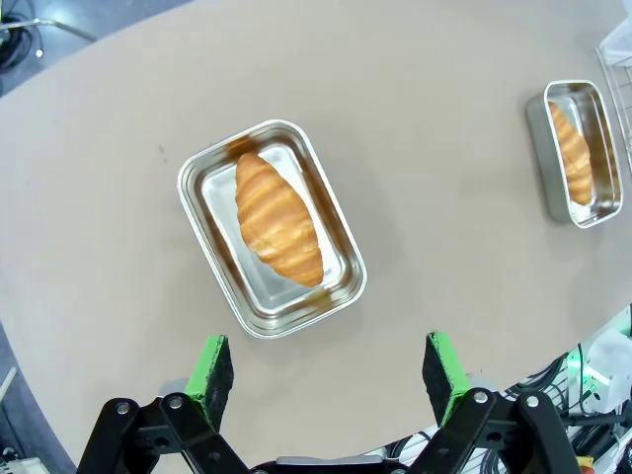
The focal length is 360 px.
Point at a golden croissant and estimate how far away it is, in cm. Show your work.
Pixel: (273, 214)
Endpoints: (258, 156), (290, 278)
Size in pixels = sqrt((290 - 258)^2 + (278 - 156)^2) = 126 px
Actual size ≈ 12.3 cm
Distance = focal length * actual size / size in pixels = 360 * 12.3 / 126 = 35.1 cm
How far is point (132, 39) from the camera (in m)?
0.333
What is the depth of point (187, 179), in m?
0.336
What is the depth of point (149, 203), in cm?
35.4
